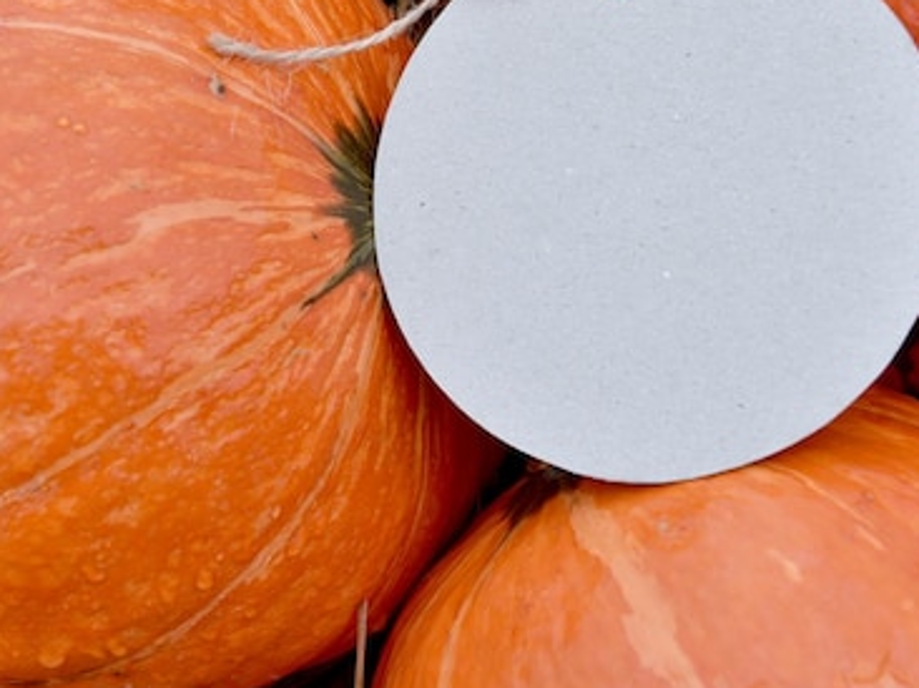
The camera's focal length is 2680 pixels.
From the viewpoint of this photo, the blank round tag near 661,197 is 46.2 cm away.
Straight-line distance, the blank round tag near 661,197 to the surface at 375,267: 5.3 cm.
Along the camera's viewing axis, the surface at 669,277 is 46.2 cm out.
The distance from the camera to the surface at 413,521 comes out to 49.7 cm.
